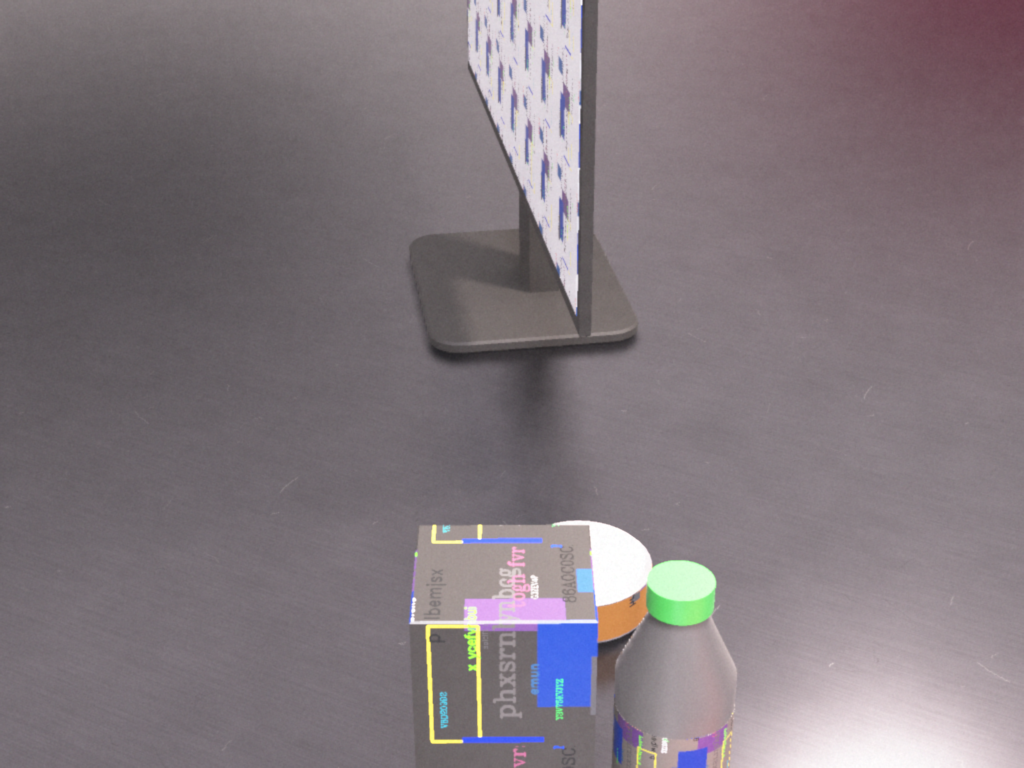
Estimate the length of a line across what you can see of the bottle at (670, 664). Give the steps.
Real span ≈ 5.3 cm
Edge pixels: (616, 663), (735, 667)
Span in the image = √((735 − 616)² + (667 − 663)²) = 119 px
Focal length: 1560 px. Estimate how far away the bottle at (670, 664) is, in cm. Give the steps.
Distance = focal length × real span ÷ span in the image = 1560 × 5.3 ÷ 119 = 69.5 cm
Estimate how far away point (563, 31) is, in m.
0.995
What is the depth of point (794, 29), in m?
2.011
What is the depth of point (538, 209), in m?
1.154
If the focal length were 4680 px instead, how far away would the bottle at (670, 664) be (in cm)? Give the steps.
Distance = focal length × real span ÷ span in the image = 4680 × 5.3 ÷ 119 = 208.4 cm
